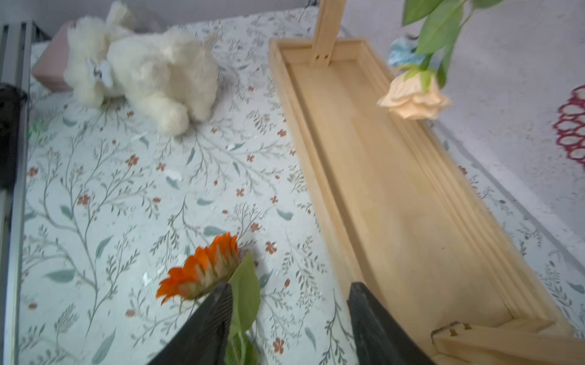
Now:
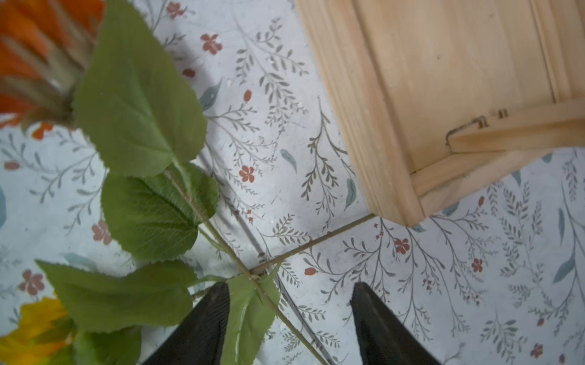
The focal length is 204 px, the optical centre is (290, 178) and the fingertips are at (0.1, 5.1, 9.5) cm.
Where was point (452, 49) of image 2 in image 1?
[422, 268]
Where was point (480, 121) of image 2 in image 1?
[451, 329]
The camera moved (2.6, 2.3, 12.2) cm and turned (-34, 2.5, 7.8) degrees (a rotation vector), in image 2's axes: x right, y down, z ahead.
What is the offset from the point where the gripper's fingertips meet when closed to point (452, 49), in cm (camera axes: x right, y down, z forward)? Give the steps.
Same point in image 1: (422, 268)
Lens distortion: small, but non-square pixels can throw off triangulation
Depth: about 20.2 cm
Right of the camera: about 16.1 cm
Down from the camera: about -12.0 cm
From the fingertips = (right, down, depth) - fingertips = (16.1, -12.0, 20.2) - (0.1, 5.1, 9.5) = (16.0, -17.1, 10.7) cm
Would the fingertips close on that exact spot? no
